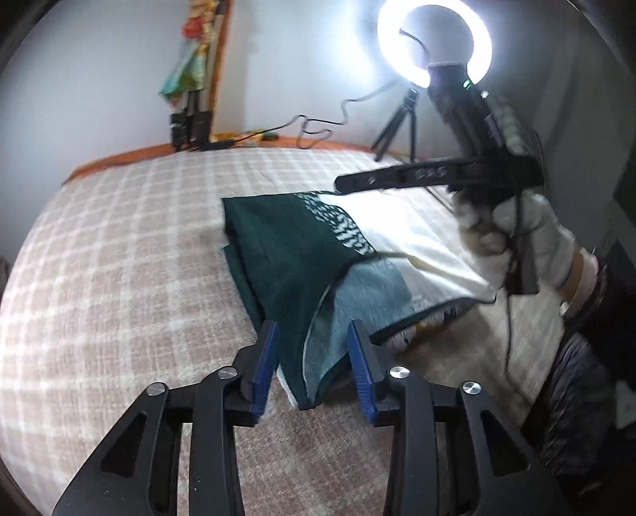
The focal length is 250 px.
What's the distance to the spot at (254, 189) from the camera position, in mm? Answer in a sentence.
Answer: The spot at (254, 189) has a depth from the camera of 297 millimetres.
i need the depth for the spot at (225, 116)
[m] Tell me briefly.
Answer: The spot at (225, 116) sits 0.394 metres from the camera.
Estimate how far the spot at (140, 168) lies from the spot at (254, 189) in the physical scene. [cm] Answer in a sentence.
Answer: The direct distance between the spot at (254, 189) and the spot at (140, 168) works out to 20.7 centimetres.
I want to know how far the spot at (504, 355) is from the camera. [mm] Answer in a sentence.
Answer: In this image, the depth of the spot at (504, 355) is roughly 185 millimetres.
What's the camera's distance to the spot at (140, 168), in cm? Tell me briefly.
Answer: The spot at (140, 168) sits 29.9 centimetres from the camera.
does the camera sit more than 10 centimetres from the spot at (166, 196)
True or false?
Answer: True
